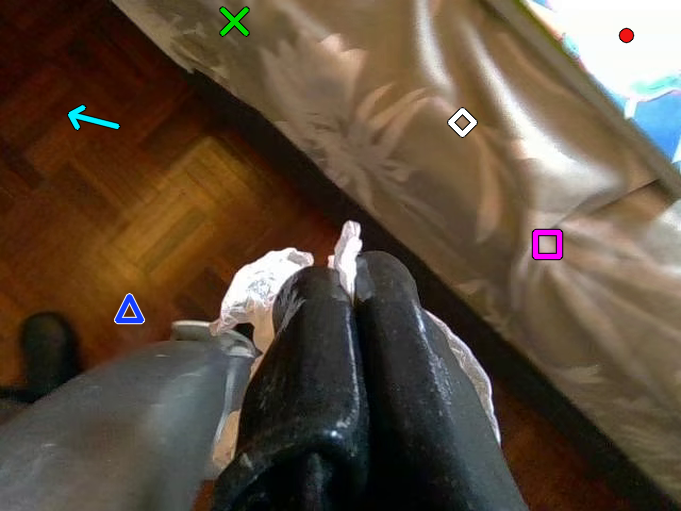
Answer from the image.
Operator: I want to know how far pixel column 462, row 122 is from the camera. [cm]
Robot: 30.3 cm
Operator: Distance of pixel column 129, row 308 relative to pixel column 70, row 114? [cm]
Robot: 31.4 cm
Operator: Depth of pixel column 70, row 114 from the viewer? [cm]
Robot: 66.2 cm
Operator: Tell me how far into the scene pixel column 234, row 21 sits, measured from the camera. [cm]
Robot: 39.6 cm
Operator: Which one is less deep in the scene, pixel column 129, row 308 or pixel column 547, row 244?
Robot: Pixel column 547, row 244
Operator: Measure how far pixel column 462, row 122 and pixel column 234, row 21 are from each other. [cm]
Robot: 24.1 cm
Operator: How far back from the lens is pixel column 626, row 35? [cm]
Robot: 25.2 cm
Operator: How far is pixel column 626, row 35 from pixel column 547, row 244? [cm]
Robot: 14.8 cm
